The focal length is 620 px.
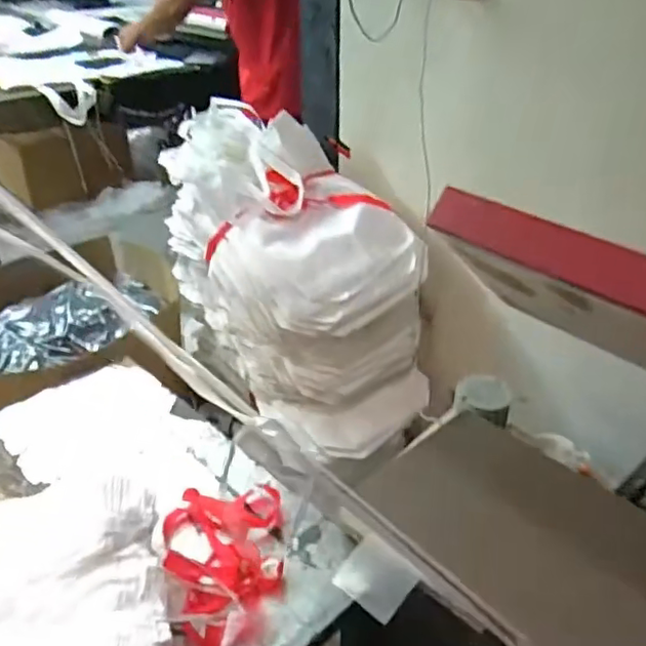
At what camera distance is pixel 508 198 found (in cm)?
115.8

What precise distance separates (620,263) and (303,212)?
789mm

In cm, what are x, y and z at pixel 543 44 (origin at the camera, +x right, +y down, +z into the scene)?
(37.8, -47.6, 106.2)

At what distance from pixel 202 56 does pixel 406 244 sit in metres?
1.583

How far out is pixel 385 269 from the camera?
49.08 inches

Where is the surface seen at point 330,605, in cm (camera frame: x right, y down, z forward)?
(1.1, 39.3, 86.2)

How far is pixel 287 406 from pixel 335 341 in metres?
0.188

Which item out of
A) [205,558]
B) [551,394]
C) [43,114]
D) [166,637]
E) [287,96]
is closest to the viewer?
[166,637]

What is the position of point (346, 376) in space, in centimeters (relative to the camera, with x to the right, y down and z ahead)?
(4.9, 11.4, 131.4)

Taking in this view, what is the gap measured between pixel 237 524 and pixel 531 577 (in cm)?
45.4

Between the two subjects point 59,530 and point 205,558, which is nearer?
point 59,530

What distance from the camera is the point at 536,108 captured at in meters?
1.101

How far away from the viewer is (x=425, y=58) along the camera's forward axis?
1.115 m

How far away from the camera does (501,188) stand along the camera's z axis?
1.158 m

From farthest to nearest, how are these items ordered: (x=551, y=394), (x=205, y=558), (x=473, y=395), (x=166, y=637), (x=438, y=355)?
(x=438, y=355)
(x=551, y=394)
(x=473, y=395)
(x=205, y=558)
(x=166, y=637)

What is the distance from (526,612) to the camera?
912 mm

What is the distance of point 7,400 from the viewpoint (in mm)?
1345

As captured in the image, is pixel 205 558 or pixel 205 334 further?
pixel 205 334

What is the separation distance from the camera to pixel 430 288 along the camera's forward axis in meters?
1.419

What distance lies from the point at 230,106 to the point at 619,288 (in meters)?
1.085

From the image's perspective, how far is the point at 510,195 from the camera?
1.156 meters

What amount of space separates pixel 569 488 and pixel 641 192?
19.19 inches

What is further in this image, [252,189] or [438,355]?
[438,355]
